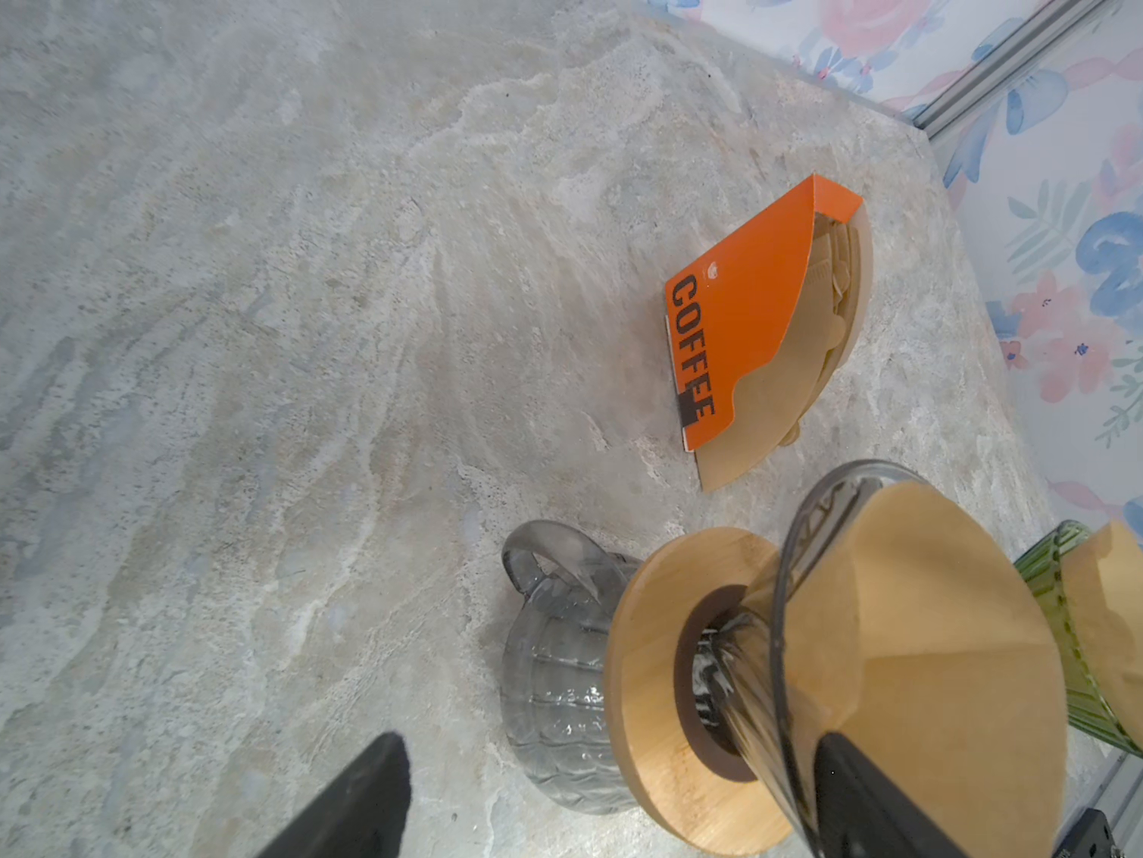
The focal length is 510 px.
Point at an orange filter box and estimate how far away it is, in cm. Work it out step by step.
Pixel: (766, 301)
Edges: (712, 248), (819, 392)
Span in the image = √((819 − 712)² + (392 − 248)²) = 179 px
Actual span ≈ 10.6 cm
Distance from the camera = focal length × actual span / span in the image = 510 × 10.6 / 179 = 30.2 cm
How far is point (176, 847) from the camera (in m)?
0.177
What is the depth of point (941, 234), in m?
0.619
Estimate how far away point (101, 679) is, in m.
0.177
